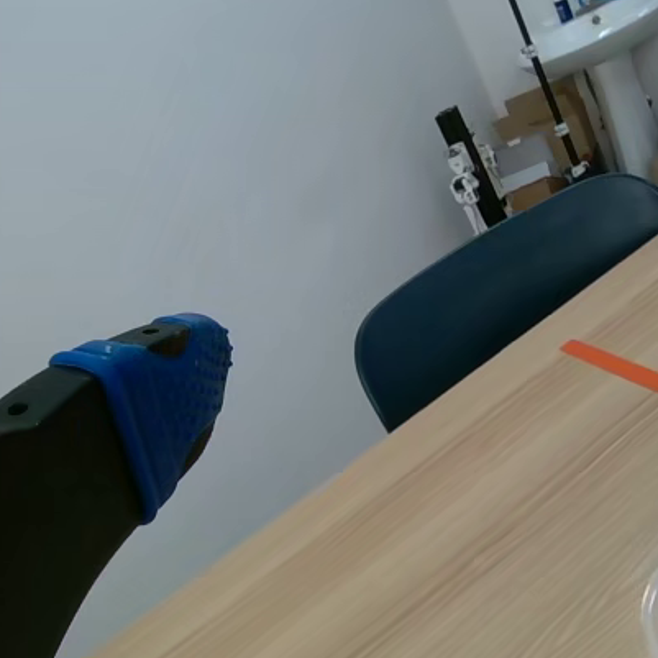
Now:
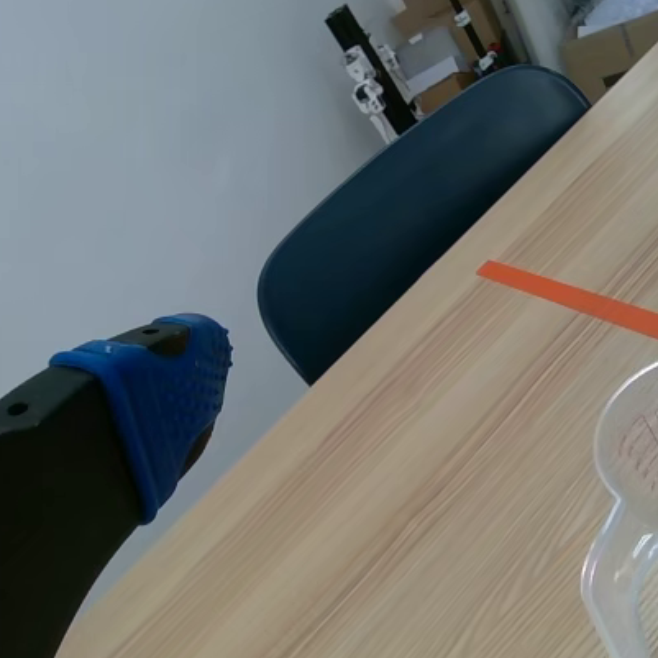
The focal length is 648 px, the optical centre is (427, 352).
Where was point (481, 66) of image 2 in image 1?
[573, 173]
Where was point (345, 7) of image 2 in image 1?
[455, 108]
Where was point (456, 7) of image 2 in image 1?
[557, 118]
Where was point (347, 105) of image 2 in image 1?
[442, 196]
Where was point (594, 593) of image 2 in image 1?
[653, 619]
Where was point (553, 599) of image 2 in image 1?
[608, 638]
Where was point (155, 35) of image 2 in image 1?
[288, 113]
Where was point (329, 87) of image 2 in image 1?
[429, 176]
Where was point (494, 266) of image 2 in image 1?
[577, 345]
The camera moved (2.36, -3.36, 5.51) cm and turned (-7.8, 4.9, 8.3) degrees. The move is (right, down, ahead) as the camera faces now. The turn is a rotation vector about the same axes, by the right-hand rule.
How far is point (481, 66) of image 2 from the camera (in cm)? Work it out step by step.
Same point in image 1: (573, 173)
Lens distortion: small
Corrected for the turn = (573, 173) rotated by (7.8, -4.9, -8.3) degrees = (487, 61)
Shift in x = 487 − 481 = 6 px, too small to triangulate
Depth ≈ 196.3 cm
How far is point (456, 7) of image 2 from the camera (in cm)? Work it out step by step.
Same point in image 1: (557, 118)
Lens distortion: small
Corrected for the turn = (557, 118) rotated by (7.8, -4.9, -8.3) degrees = (463, 3)
Shift in x = 463 − 456 = 7 px, too small to triangulate
Depth ≈ 185.9 cm
